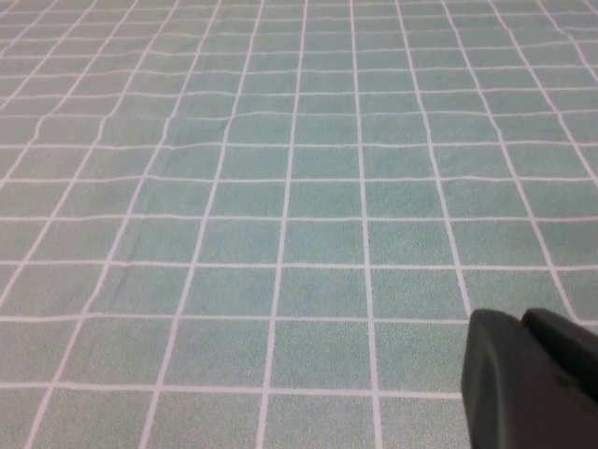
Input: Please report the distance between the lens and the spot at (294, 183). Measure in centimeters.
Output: 34.8
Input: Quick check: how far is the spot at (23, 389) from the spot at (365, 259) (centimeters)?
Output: 17.1
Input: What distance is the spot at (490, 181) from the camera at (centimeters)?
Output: 33.9
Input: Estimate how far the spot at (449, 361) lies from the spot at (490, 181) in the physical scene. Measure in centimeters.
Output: 13.5
